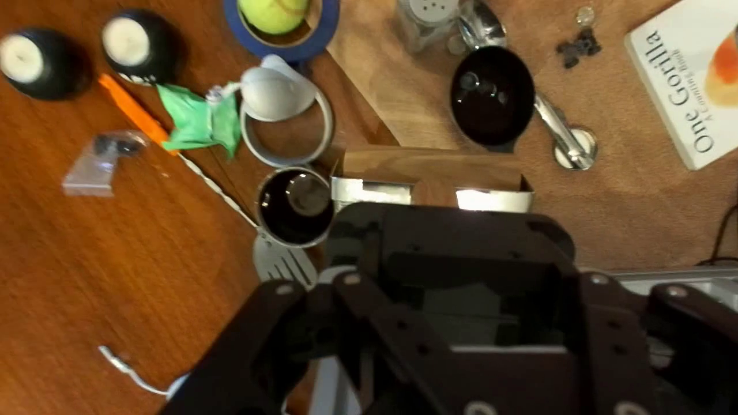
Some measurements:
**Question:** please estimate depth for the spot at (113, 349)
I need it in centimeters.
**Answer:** 49.6 cm

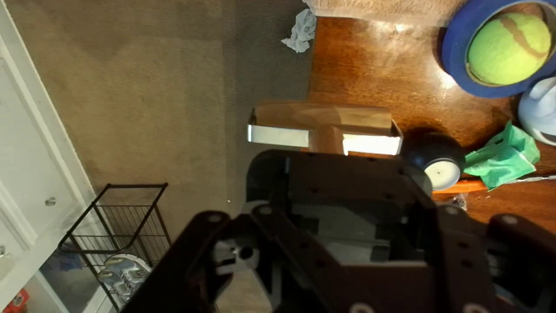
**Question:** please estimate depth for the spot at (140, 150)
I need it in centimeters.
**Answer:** 138.3 cm

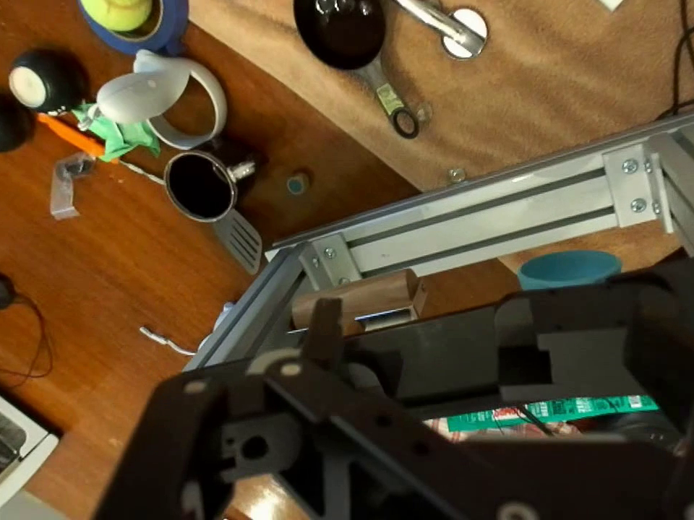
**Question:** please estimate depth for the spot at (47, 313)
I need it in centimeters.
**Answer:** 80.4 cm

